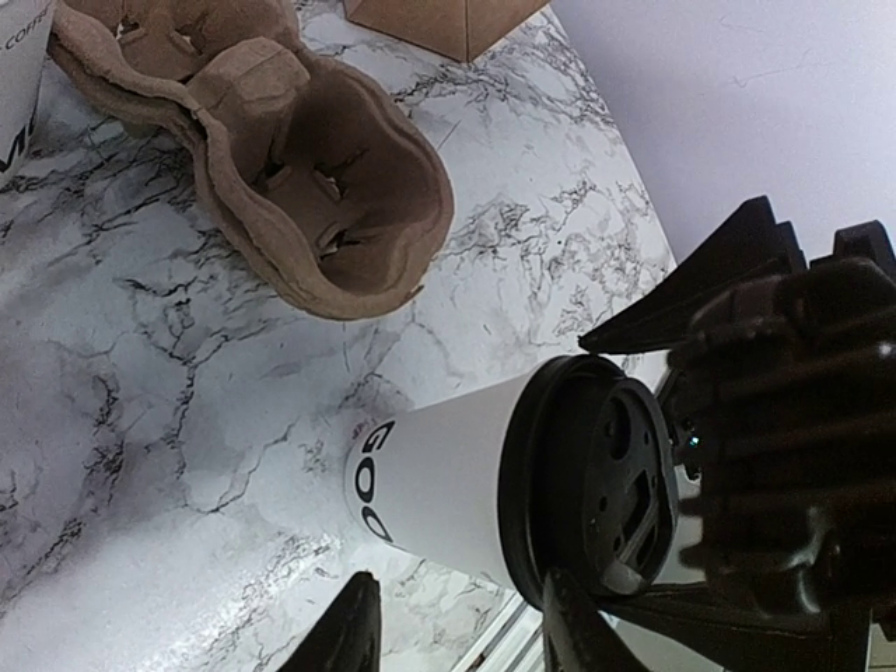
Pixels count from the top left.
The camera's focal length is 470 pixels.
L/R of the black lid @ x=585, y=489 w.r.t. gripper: right
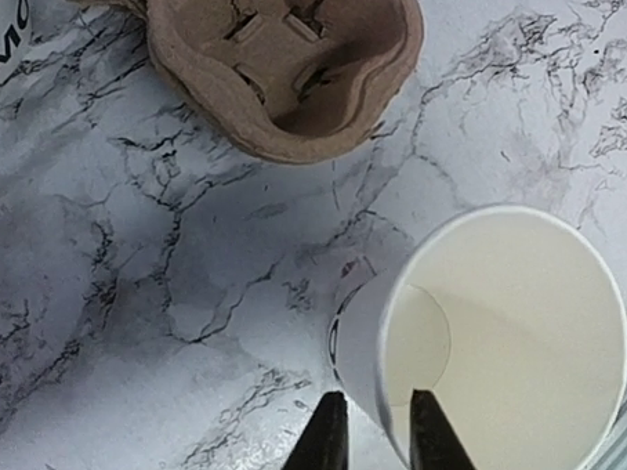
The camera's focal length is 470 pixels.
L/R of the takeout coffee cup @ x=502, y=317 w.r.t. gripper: right
